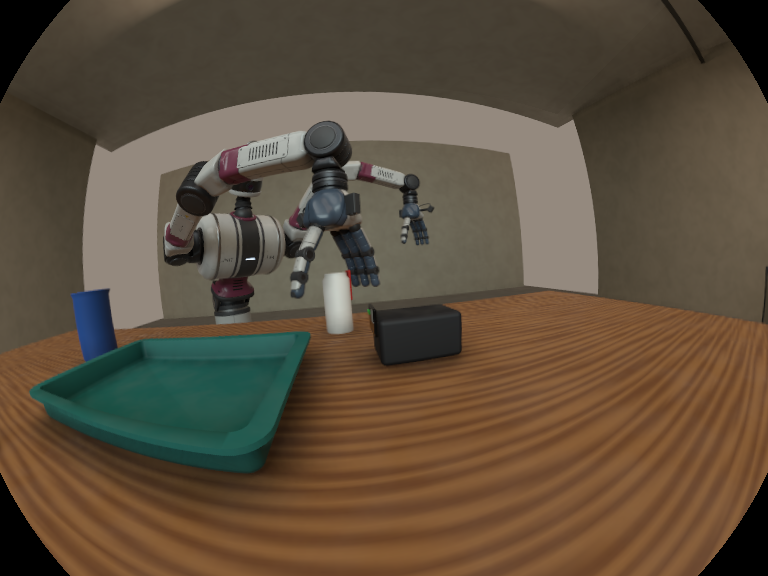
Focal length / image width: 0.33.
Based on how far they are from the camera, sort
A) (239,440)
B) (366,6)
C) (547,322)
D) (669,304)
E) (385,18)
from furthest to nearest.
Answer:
1. (669,304)
2. (385,18)
3. (366,6)
4. (547,322)
5. (239,440)

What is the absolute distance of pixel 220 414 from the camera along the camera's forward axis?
15.1 centimetres

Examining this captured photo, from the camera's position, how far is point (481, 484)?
0.090m

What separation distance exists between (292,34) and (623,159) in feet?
19.562

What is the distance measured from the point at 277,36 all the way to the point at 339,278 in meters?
3.990

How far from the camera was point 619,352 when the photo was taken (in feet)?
0.606

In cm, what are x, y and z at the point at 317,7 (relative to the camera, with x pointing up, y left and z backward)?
(339.5, 80.5, -167.9)

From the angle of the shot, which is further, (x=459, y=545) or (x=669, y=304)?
(x=669, y=304)

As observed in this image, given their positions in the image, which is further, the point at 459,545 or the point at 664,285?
the point at 664,285

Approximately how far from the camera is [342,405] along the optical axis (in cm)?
18.0

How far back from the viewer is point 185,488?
7.5cm

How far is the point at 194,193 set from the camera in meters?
0.395

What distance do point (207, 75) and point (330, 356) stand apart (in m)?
4.781

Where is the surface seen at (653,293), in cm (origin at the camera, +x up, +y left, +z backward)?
(-9.9, -485.0, -278.7)

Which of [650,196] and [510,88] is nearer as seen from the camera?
[650,196]

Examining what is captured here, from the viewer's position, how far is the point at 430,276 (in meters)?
6.474

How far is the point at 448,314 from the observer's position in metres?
0.258

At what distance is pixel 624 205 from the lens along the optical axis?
10.548ft

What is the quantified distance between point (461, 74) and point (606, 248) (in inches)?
172.89

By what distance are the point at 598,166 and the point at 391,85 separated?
4.486m

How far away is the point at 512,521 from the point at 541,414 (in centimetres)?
8.8

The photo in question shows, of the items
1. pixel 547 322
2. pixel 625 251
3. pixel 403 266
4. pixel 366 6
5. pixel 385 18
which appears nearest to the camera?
pixel 547 322

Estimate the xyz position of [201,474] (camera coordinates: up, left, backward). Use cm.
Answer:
(-10.3, 10.1, -8.9)
